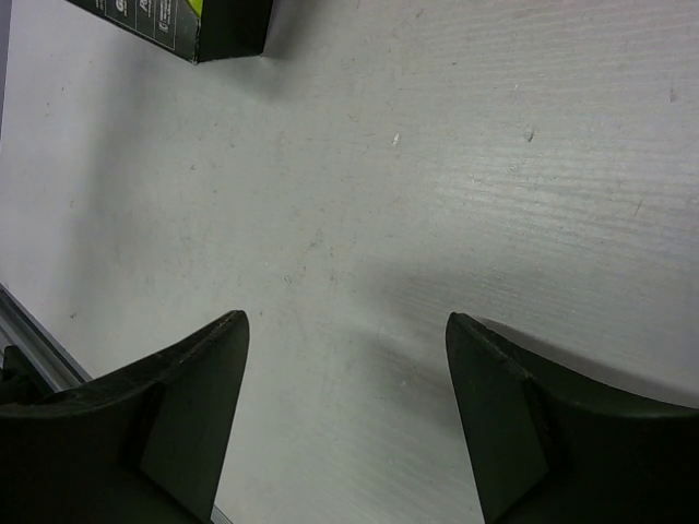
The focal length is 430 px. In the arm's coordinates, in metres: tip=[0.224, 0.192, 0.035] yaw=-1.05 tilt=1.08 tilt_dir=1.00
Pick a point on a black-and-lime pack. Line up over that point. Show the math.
Black-and-lime pack: pixel (198, 30)
Going straight down, the gripper lands at: (394, 308)
Offset right in the picture ≈ -0.077 m
Offset up in the picture ≈ 0.125 m
Picture right, in the arm's axes = (cos(yaw), sin(yaw)) = (cos(-1.05), sin(-1.05)) = (0.498, -0.867)
Picture up, in the arm's axes = (-sin(yaw), cos(yaw)) = (0.867, 0.498)
Move = offset right × picture right + offset up × picture up = -0.077 × (0.498, -0.867) + 0.125 × (0.867, 0.498) = (0.070, 0.129) m
New position = tip + move = (0.224, 0.192) + (0.070, 0.129) = (0.294, 0.321) m
Distance to move = √(0.070² + 0.129²) = 0.147 m
Lined up to begin with (within 0.02 m)? 0.147 ≥ 0.02, so no
